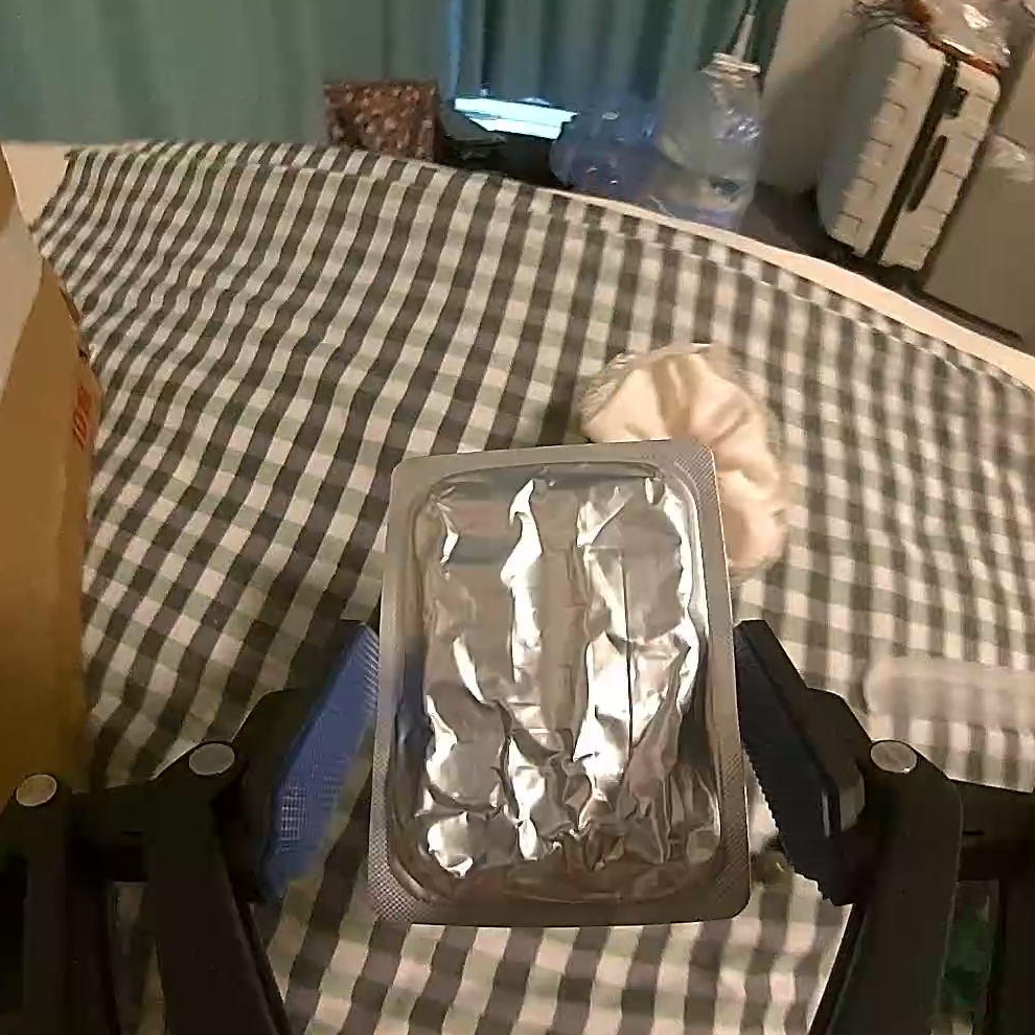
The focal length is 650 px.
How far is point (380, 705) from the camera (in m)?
0.107
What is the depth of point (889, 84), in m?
1.055
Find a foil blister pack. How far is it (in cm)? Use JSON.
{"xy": [559, 680], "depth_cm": 10.4}
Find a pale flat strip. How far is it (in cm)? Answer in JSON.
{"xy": [992, 697], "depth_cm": 19.5}
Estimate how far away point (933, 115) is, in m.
1.062
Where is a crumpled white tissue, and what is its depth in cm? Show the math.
Location: (711, 399)
Opposite edges: (618, 356), (785, 520)
Size in the image = √((785 − 618)² + (520 − 356)²) = 234 px
Physical size ≈ 8.2 cm
Depth = focal length × physical size / size in the image = 650 × 8.2 / 234 = 22.8 cm
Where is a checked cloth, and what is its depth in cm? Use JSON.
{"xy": [324, 336], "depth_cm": 26.4}
